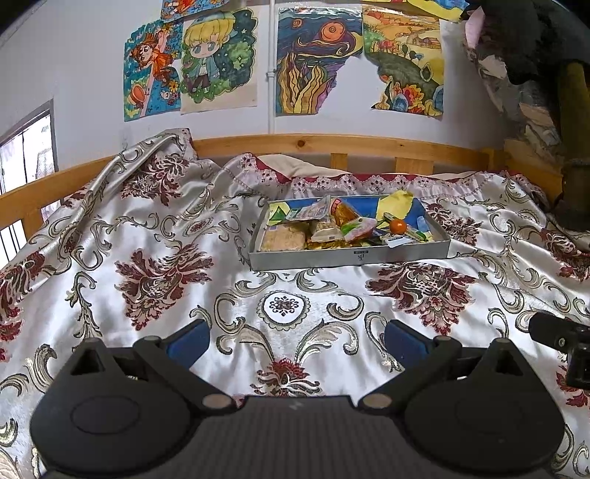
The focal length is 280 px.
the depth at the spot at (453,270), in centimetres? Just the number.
35.9
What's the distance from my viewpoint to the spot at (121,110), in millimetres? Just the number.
734
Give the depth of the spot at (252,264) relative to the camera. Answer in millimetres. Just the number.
449
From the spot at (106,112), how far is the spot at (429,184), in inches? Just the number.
44.3
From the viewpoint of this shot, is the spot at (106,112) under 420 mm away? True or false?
false
